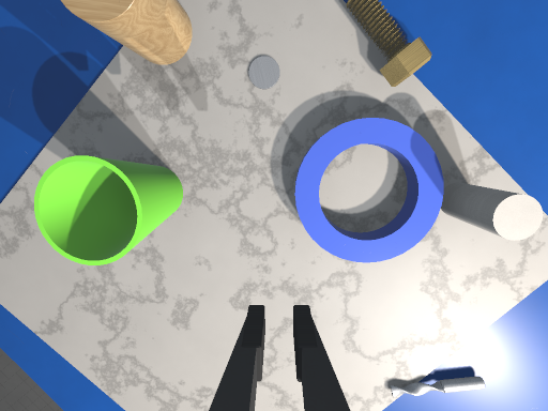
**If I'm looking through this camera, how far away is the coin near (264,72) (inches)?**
9.9 inches, roughly.

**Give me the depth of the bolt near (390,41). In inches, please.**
Its depth is about 8.8 inches.

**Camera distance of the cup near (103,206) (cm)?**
Its depth is about 23.5 centimetres.

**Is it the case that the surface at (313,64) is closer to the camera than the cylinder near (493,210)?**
No

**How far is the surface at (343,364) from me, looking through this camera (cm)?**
It's roughly 29.2 centimetres from the lens.

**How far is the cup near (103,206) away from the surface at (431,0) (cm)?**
Around 29.7 centimetres.

